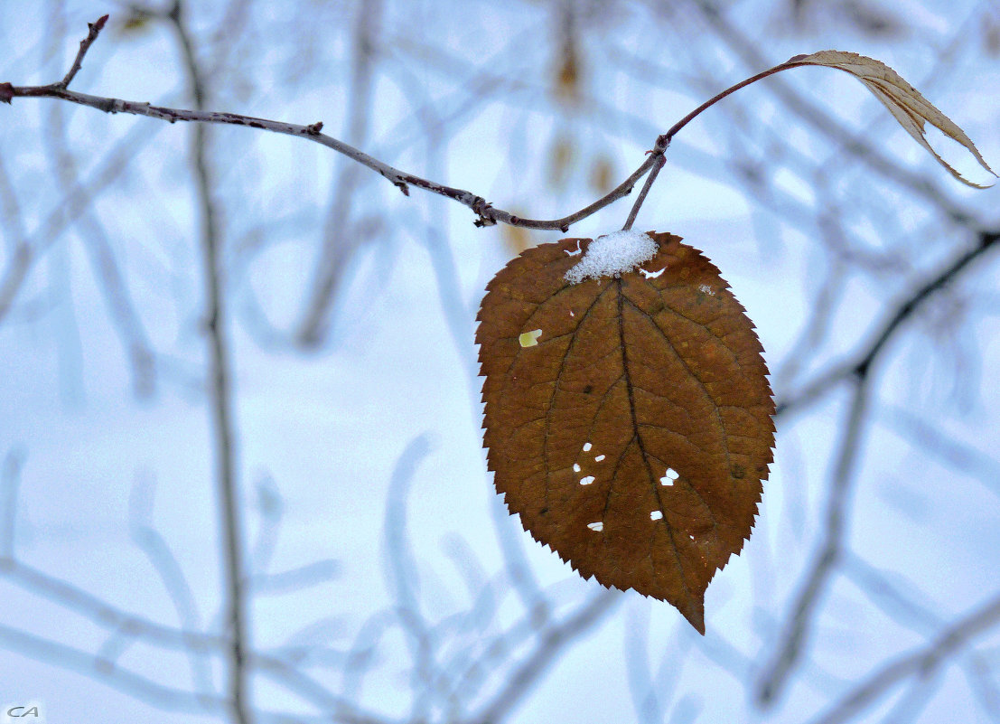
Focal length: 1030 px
range to the leaf stem seen at <724, 95> (cm): 18.2
range to the pale yellow leaf seen at <898, 102> (cm): 18.5
the brown leaf seen at <626, 415> distance from lens (cm): 18.6
viewer distance to the surface at <693, 477> (cm): 18.5
the surface at <509, 306> camera range (cm): 18.8
